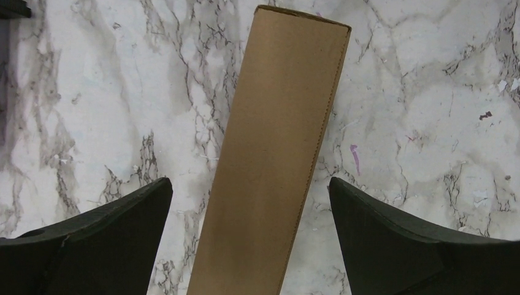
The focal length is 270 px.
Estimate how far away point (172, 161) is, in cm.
24.4
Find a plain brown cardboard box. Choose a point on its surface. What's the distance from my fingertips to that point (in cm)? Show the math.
Where the fingertips would meet: pixel (249, 184), depth ≈ 14.9 cm
Plain brown cardboard box: pixel (297, 42), depth ≈ 13.5 cm
Ahead = object depth - fingertip depth = 13.5 - 14.9 = -1.4 cm
Right of the fingertips ≈ 2.5 cm
Down from the fingertips ≈ -7.4 cm
Straight-line distance = √(ahead² + right² + down²) = √((-1.4)² + 2.5² + (-7.4)²) = 7.9 cm
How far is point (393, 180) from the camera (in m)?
0.223
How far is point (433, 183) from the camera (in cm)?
21.9
